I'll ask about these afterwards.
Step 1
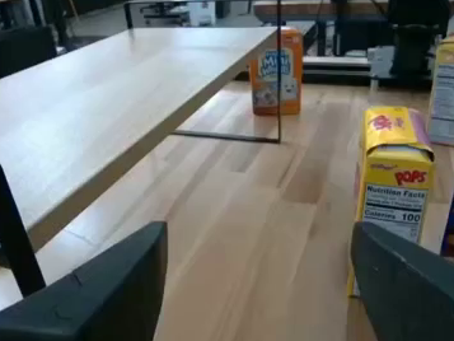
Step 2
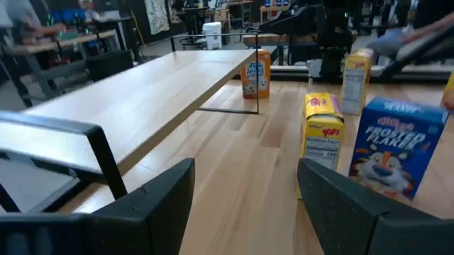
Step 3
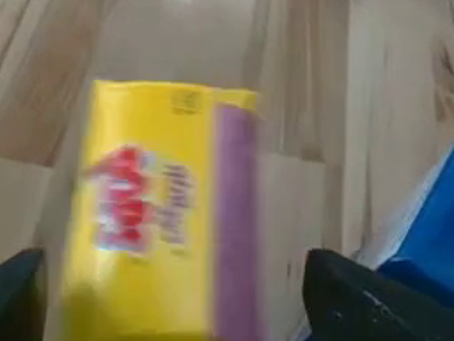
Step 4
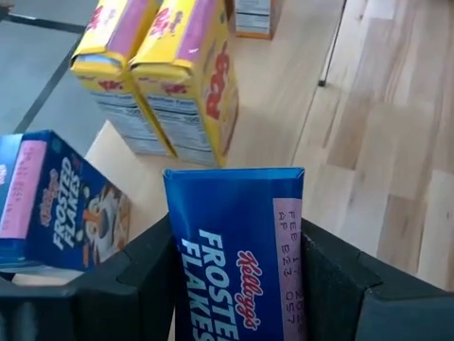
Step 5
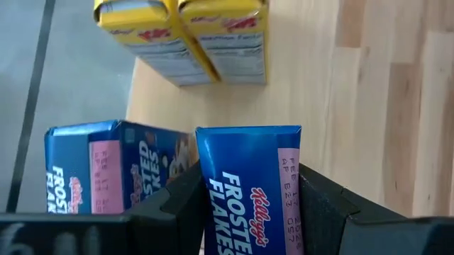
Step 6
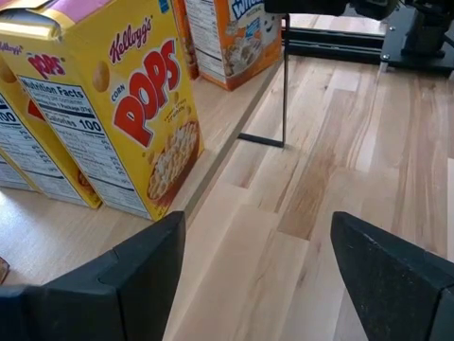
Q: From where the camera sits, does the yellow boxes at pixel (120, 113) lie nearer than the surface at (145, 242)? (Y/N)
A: N
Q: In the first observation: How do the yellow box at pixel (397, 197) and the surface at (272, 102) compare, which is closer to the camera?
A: yellow box at pixel (397, 197)
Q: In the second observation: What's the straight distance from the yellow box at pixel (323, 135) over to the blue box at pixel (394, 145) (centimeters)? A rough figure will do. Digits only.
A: 8
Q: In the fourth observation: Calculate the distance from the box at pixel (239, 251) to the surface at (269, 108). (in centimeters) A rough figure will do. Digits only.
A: 24
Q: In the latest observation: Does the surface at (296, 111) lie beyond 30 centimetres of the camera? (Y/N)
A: Y
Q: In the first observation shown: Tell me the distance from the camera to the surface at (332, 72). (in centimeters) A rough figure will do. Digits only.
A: 74
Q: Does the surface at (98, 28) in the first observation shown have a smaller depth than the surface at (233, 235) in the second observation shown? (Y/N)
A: N
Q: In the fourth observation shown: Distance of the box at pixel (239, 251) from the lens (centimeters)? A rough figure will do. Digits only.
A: 8
